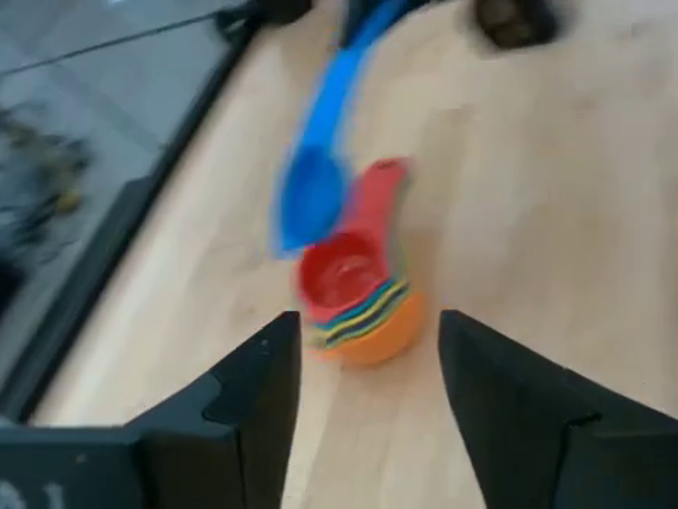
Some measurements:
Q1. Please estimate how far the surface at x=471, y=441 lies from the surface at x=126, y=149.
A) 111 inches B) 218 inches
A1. A)

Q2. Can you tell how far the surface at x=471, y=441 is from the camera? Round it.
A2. 4 inches

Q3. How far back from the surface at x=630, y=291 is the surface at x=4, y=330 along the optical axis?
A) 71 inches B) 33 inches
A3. A)

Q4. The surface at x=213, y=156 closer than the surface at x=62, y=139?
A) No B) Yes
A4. B)

